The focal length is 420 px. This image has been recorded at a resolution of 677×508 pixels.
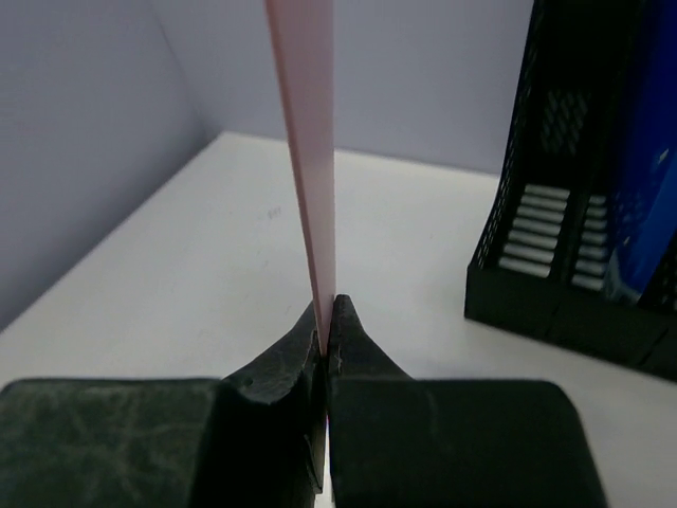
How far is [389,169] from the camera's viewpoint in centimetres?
65.5

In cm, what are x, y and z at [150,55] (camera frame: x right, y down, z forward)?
(-34.2, -34.2, 71.7)

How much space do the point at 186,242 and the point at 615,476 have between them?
57.5 centimetres

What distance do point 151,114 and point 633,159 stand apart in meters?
0.739

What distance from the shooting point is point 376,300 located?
19.45 inches

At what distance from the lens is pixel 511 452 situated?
0.030 metres

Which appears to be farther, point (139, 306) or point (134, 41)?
point (134, 41)

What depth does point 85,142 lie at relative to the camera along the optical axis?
25.81 inches

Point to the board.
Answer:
[304, 148]

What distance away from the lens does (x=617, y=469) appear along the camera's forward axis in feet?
1.118

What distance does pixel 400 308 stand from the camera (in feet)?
1.576

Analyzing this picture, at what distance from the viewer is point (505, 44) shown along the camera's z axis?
48.8cm

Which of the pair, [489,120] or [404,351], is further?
[489,120]

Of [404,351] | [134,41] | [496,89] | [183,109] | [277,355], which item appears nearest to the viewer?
[277,355]

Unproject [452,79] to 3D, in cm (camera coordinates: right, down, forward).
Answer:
(14.0, -22.8, 55.0)

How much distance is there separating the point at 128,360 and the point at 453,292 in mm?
394

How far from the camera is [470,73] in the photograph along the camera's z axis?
0.532 meters

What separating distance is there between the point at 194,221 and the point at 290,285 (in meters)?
0.225
